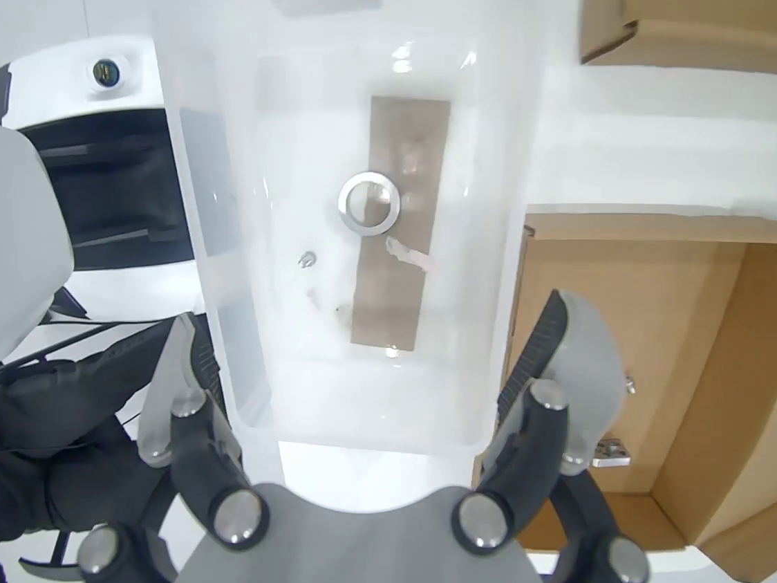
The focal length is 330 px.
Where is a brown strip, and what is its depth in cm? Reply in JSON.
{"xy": [408, 130], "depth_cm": 25.3}
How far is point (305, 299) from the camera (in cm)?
31.4
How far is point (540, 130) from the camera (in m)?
0.243
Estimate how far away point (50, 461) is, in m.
0.779
